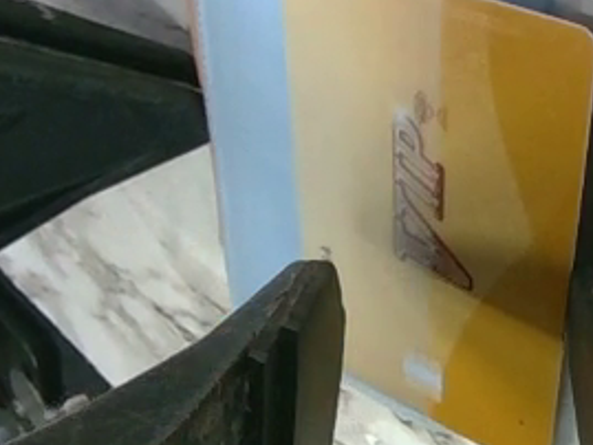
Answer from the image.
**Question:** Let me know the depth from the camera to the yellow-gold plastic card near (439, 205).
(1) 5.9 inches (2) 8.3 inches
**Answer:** 1

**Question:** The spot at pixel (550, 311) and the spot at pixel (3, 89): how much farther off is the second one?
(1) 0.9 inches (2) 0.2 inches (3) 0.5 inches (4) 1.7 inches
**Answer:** 4

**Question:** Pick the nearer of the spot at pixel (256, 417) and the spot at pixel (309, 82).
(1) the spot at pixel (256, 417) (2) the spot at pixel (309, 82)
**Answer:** 1

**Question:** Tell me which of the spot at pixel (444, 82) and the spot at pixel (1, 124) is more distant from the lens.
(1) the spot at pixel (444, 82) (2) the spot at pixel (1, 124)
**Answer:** 2

